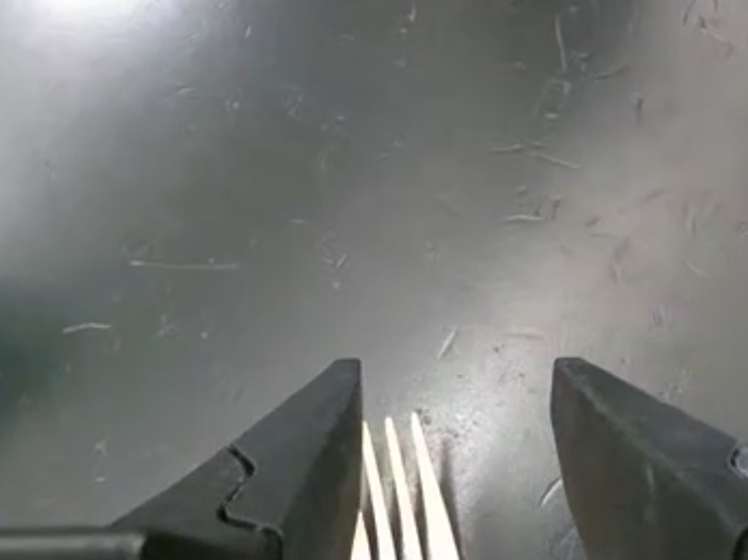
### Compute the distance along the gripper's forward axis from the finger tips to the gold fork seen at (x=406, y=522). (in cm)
Roughly 4.0 centimetres ahead of the tips.

